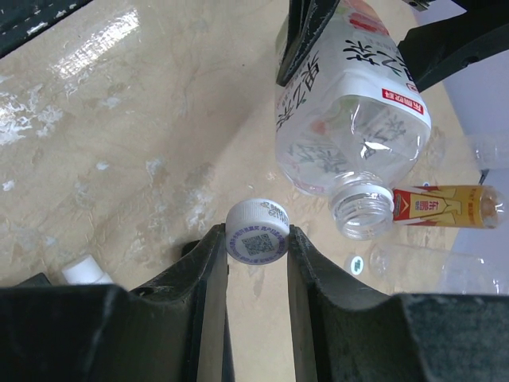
To decrease the gap between the white cap located at 257,222 and the bottle located at 354,123 by moving only the white cap located at 257,222, do I sweep it left or right in the image?
Right.

A pointer held at the white cap located at 257,222 should indicate the bottle located at 354,123. Which way in the image does it aim horizontally, right or left?
Right.

Cropping away the upper part of the picture bit by bit, which of the bottle located at 354,123 or the white cap located at 257,222 is the last to remain?
The white cap.

